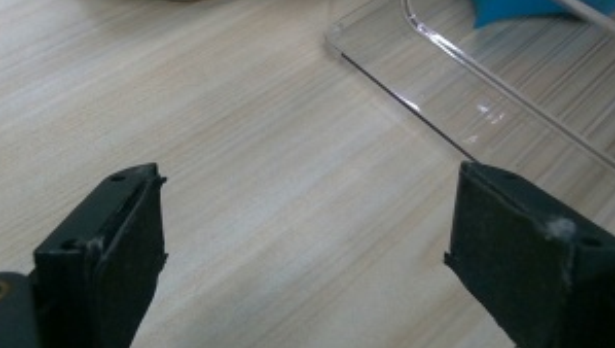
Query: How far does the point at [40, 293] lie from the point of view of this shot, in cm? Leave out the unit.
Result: 6.4
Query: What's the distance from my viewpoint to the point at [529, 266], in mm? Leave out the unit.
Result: 76
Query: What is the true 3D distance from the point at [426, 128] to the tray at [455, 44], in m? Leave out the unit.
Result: 0.051
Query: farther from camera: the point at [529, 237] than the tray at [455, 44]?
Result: no
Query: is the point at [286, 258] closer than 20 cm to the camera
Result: yes
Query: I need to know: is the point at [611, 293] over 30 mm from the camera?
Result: yes
